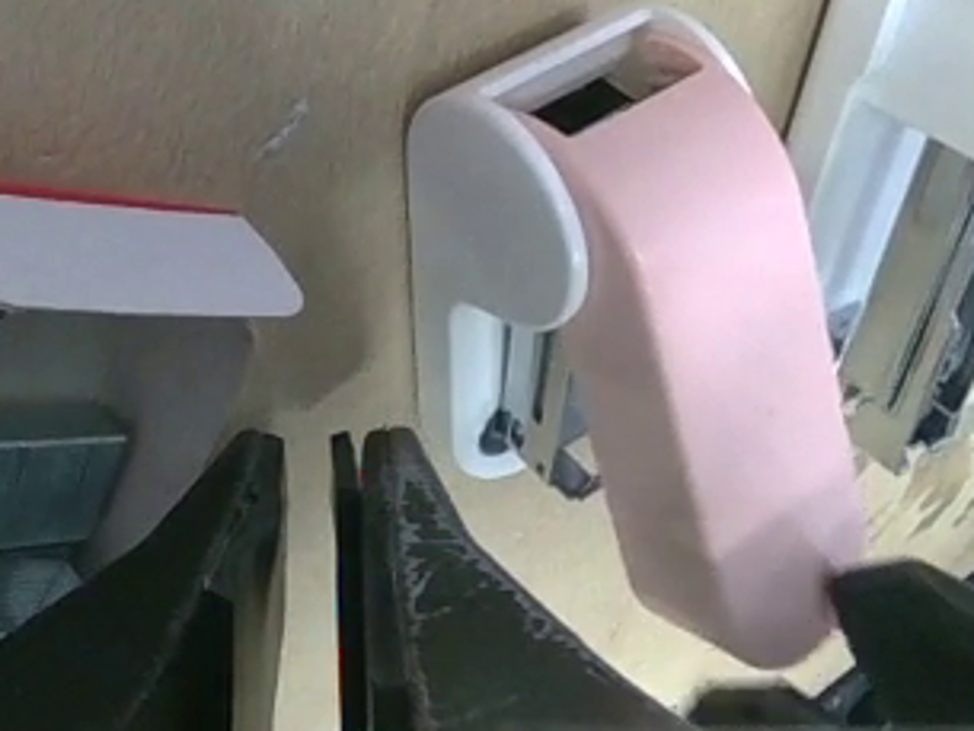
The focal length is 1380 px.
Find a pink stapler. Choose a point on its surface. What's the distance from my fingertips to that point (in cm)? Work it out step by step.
Where the fingertips would meet: at (331, 459), depth ≈ 14.8 cm
Pink stapler: at (614, 260), depth ≈ 12.6 cm
Ahead = object depth − fingertip depth = 12.6 − 14.8 = -2.2 cm
Right of the fingertips ≈ 2.7 cm
Down from the fingertips ≈ -2.2 cm
Total distance = √(ahead² + right² + down²) = √((-2.2)² + 2.7² + (-2.2)²) = 4.1 cm
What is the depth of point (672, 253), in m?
0.127
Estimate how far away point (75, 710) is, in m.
0.074
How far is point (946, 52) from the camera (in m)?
0.171
